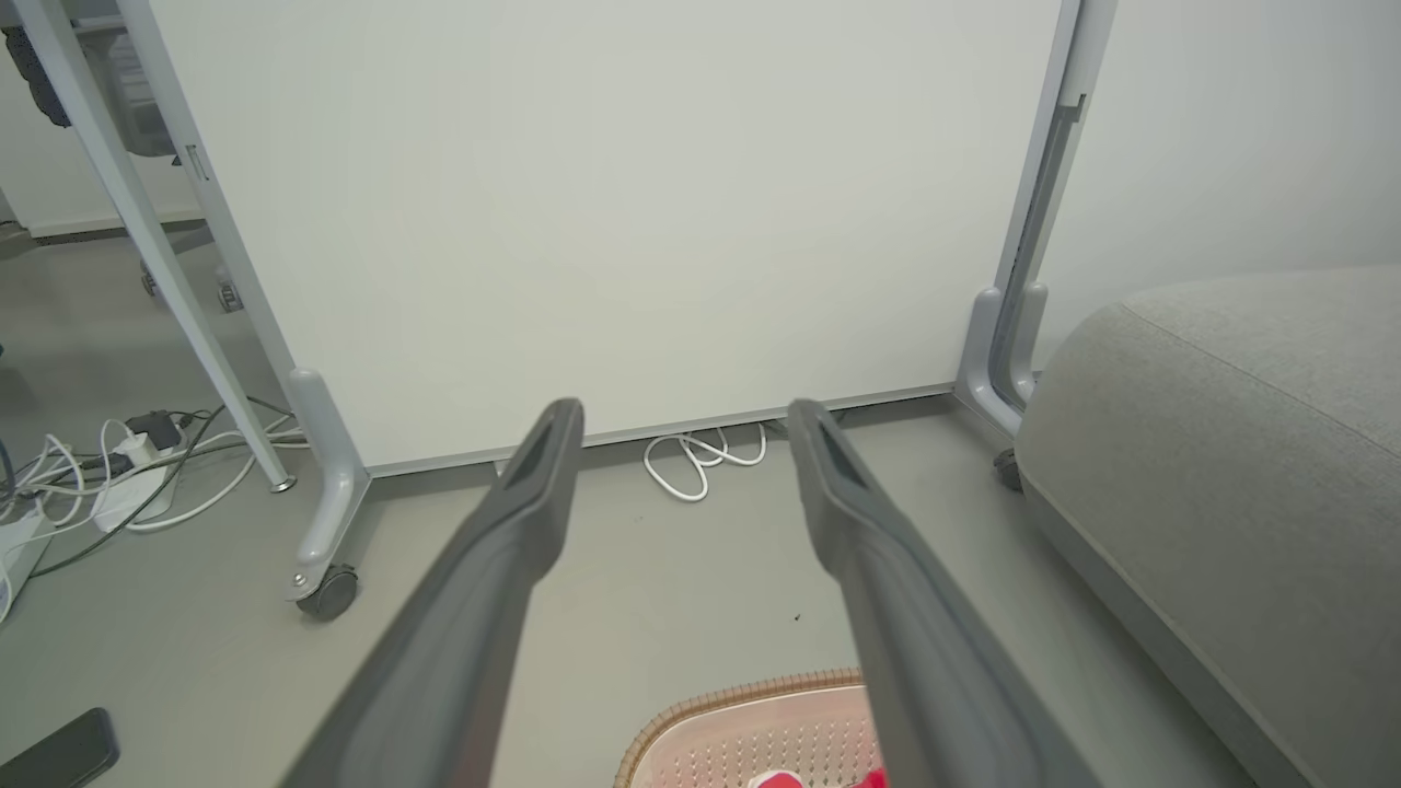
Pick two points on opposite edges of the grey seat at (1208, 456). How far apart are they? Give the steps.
True size ≈ 39.5 cm
Opposite edges: (1208, 282), (1208, 722)
Apparent size = 722 − 282 = 440 px
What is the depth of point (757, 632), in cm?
59.4
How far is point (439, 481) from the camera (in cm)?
82.9
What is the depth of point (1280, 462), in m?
0.362
